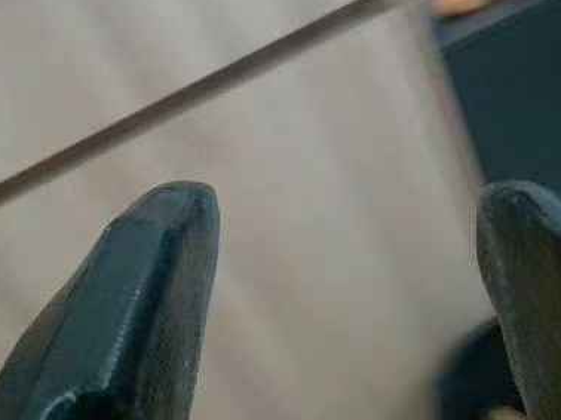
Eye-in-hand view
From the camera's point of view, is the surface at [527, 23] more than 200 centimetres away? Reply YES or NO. NO
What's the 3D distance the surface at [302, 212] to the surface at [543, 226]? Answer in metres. A straight line from the surface at [302, 212] to the surface at [543, 226] would be 0.553 metres long.
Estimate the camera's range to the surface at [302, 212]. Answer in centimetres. From the viewpoint of this photo, the surface at [302, 212] is 63.0 centimetres away.
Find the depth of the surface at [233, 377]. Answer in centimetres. In camera coordinates, the surface at [233, 377] has a depth of 72.8 centimetres.
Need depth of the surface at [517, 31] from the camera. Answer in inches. From the viewpoint of this photo, the surface at [517, 31] is 30.3 inches away.
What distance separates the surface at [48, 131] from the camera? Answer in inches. The z-distance from the camera to the surface at [48, 131] is 21.1 inches.
